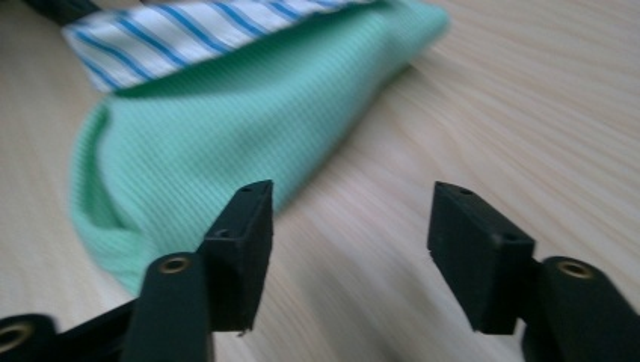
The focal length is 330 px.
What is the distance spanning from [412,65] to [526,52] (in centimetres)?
6.3

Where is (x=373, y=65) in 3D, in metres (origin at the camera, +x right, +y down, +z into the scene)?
(0.024, -0.052, 0.146)

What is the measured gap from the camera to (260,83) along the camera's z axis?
0.136m

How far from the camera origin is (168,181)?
0.120 meters

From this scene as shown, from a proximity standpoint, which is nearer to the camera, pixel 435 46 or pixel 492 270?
pixel 492 270

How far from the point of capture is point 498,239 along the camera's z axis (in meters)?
0.067

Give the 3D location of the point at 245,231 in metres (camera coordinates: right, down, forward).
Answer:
(-0.015, 0.011, 0.068)

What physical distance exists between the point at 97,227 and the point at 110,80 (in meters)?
0.057

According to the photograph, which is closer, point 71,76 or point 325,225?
point 325,225

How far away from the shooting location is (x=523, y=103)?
0.160 m

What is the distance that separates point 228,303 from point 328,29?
0.400 feet

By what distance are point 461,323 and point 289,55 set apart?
12.3 cm

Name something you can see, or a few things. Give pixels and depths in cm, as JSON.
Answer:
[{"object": "green cloth", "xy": [227, 128], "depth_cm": 12.6}]

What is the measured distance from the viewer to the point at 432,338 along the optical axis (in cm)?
11.0

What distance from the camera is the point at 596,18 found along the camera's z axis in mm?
190

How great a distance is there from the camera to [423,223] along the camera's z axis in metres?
0.131

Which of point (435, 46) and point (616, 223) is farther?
point (435, 46)

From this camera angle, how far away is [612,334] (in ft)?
0.163
